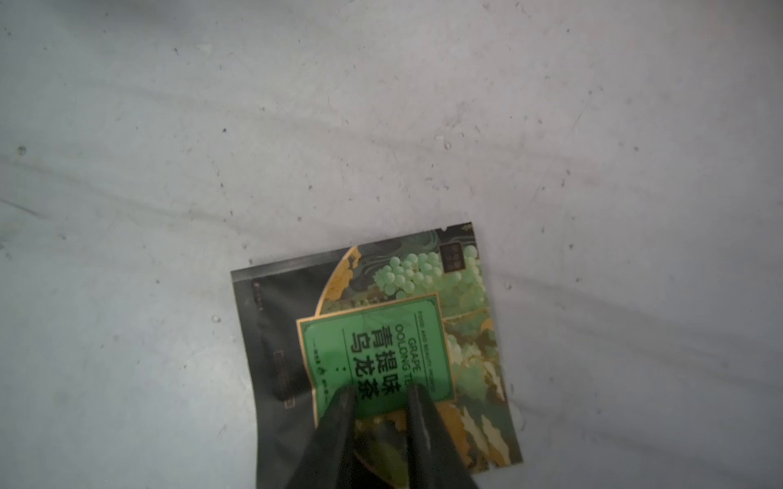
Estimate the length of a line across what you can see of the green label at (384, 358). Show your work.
Real size: about 4.9 cm
Edges: (309, 373), (445, 346)
Size in pixels = sqrt((445 - 309)^2 + (373 - 346)^2) = 139 px
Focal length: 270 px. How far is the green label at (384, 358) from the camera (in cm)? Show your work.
Depth = focal length * real size / size in pixels = 270 * 4.9 / 139 = 9.5 cm
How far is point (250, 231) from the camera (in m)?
0.109
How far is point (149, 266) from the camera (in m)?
0.105
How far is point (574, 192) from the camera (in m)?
0.114
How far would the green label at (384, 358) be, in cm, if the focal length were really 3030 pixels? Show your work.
Depth = focal length * real size / size in pixels = 3030 * 4.9 / 139 = 106.8 cm
